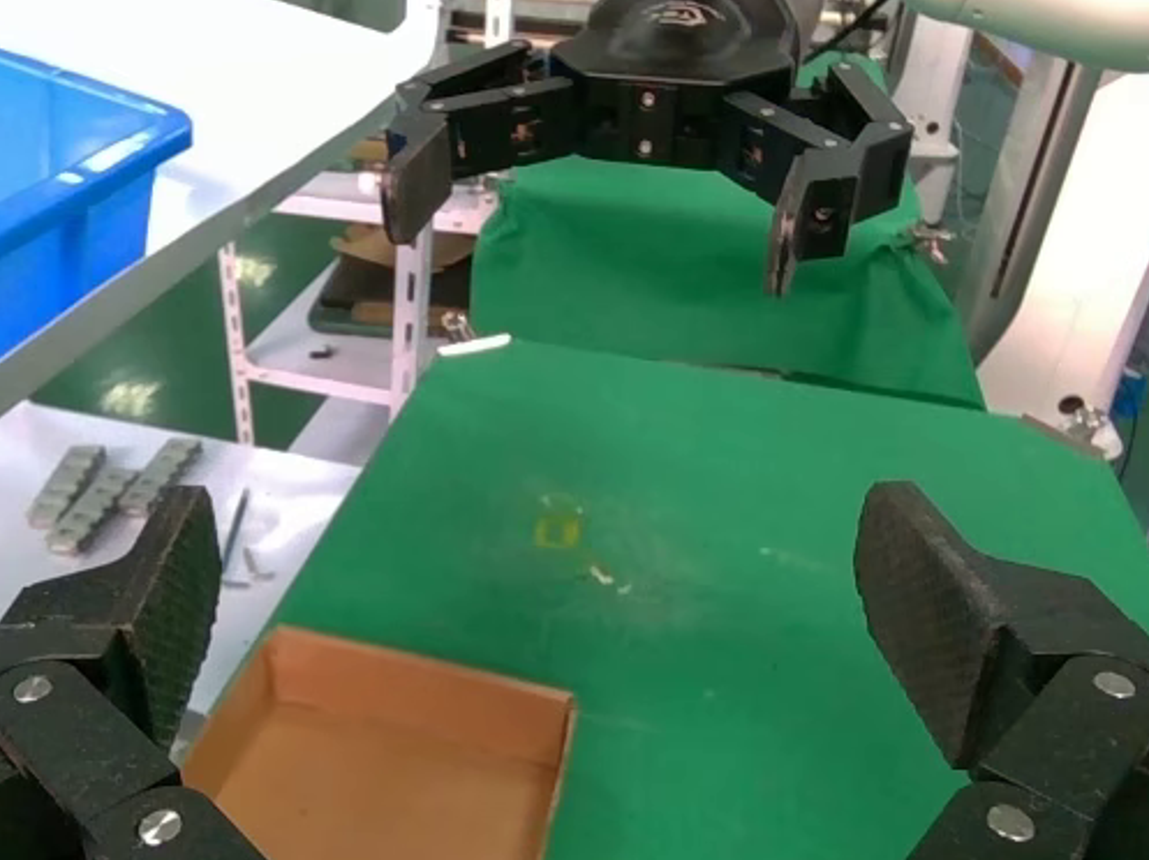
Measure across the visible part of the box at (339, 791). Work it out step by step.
Real size ≈ 19.4 cm
Edges: (190, 756), (546, 841)
Size in the image = √((546 − 190)² + (841 − 756)²) = 366 px
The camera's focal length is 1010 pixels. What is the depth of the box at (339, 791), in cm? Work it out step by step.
Distance from the camera = focal length × real size ÷ size in the image = 1010 × 19.4 ÷ 366 = 53.5 cm
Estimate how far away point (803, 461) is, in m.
0.846
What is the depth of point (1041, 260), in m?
1.732
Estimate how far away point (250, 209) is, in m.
0.531
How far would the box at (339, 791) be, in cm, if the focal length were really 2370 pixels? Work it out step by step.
Distance from the camera = focal length × real size ÷ size in the image = 2370 × 19.4 ÷ 366 = 125.6 cm
